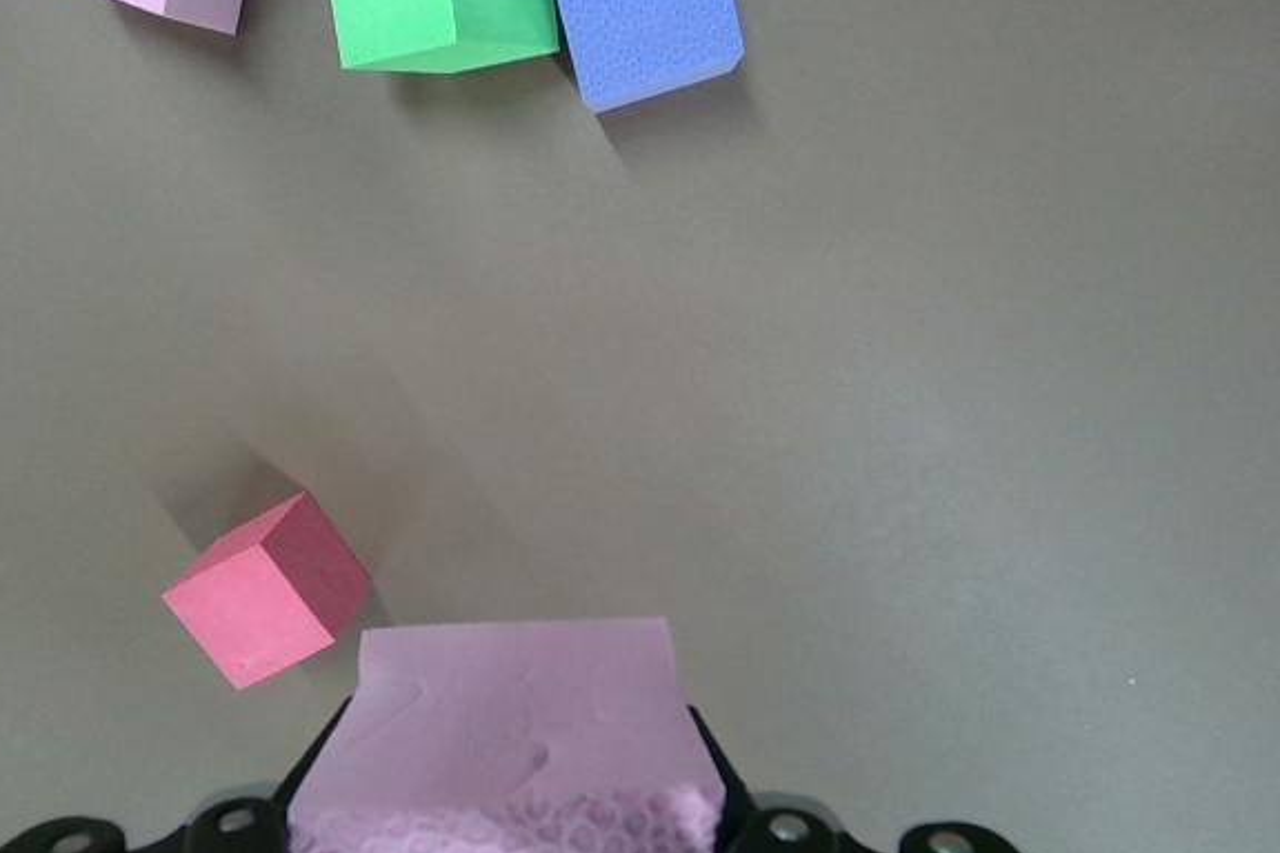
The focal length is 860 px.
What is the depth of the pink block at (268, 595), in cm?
39.8
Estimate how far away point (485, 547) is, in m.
0.441
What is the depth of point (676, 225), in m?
0.384
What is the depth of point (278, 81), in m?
0.376
